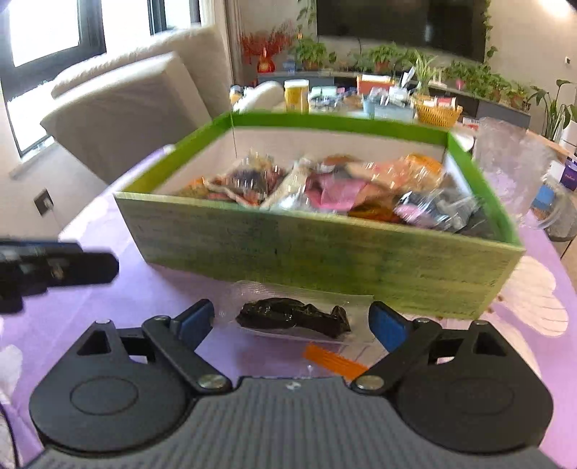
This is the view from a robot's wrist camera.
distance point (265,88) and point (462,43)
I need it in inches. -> Around 82.9 in.
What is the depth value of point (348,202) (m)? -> 0.181 m from the camera.
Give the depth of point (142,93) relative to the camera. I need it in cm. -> Looks like 42.7 cm.
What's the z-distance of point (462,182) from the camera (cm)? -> 20.8 cm from the camera.
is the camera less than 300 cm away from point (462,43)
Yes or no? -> Yes
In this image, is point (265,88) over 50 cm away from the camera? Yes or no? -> Yes
